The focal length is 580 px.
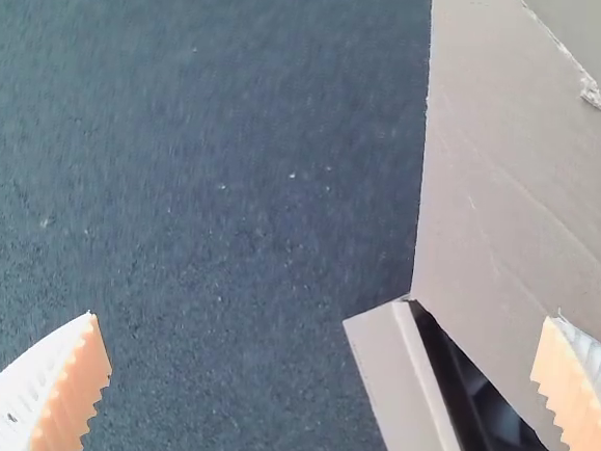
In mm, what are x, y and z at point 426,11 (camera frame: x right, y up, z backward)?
(76, 132, -325)

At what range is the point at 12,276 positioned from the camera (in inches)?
9.98

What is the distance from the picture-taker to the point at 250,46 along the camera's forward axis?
30.1 cm

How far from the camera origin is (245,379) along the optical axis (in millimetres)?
260

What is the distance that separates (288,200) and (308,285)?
1.70 inches

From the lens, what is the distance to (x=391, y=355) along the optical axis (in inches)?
8.10

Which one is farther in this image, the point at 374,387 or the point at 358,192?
the point at 358,192

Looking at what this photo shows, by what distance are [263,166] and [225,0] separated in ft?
0.350

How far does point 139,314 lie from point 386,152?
150 millimetres

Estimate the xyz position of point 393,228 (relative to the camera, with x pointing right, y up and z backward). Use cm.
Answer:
(4.7, -0.1, -28.7)

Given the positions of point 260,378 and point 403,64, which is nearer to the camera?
point 260,378

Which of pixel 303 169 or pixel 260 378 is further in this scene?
pixel 303 169

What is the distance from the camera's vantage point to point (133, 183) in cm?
27.4

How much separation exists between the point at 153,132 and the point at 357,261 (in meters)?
0.122

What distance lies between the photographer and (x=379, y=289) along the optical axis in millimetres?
279

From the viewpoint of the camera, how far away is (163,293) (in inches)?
10.38

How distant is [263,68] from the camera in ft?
0.980

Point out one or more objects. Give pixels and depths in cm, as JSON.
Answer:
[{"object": "dark mat", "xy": [197, 164], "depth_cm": 28.1}]
